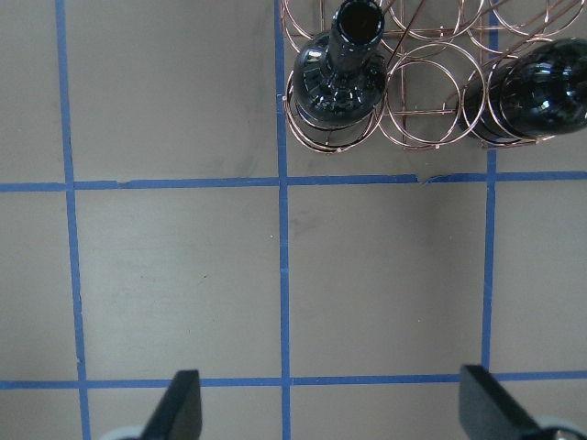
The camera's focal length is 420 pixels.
Operator: Estimate how much forward motion is left before the fingertips draw even with the bottle at (339, 69). (in centimeters) Round it.
Robot: About 13 cm.
Operator: For alignment with the bottle at (339, 69), would you move the gripper left or right?
Robot: Right.
Operator: For pointing straight at the bottle at (339, 69), is the needed shift up or down in the camera frame?
Robot: Up.
